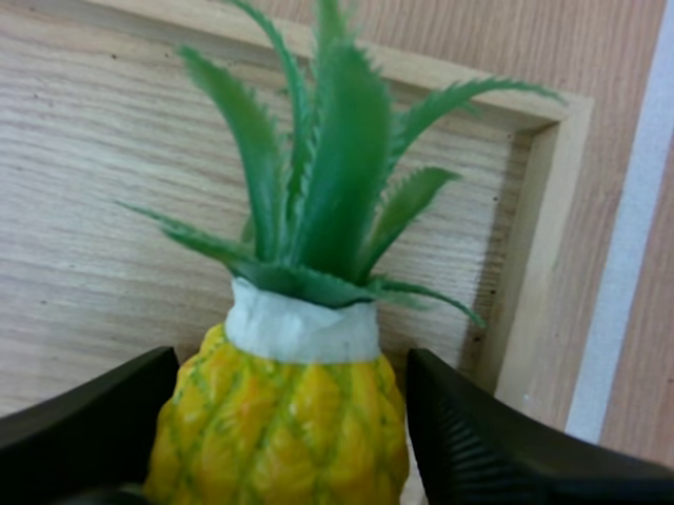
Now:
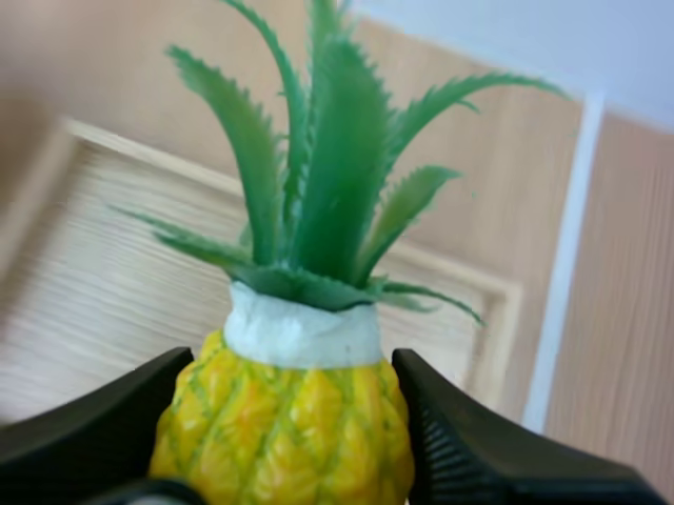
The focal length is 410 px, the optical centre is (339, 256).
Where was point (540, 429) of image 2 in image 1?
[611, 363]
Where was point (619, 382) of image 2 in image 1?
out of view
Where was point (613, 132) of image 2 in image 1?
out of view
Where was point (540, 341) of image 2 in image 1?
[614, 216]
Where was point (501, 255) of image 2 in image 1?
[543, 66]
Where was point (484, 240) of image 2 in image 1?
[510, 42]
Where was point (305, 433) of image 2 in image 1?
moved
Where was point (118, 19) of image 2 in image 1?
out of view
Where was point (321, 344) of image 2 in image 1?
moved
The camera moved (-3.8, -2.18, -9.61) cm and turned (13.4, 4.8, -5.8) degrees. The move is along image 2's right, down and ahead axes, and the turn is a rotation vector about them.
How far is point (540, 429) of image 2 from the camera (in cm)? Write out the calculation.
Same point in image 1: (611, 363)
Lens distortion: small
Without the rotation = (611, 363) rotated by (-13.4, -4.8, 5.8) degrees = (571, 493)
Disparity in y = 493 - 429 = 64 px
Pixels from centre = 493 - 256 = 237 px
Depth = (focal length × move down - pixels from centre × move ahead) / disparity = (410 × (-2.18) - 237 × (-9.61)) / 64 = (-893.8 - (-2277.57)) / 64 = 1383.77 / 64 = 21.6 cm
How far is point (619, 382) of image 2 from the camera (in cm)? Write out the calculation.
Same point in image 1: out of view, so can't triangulate
Depth ≈ 23.4 cm
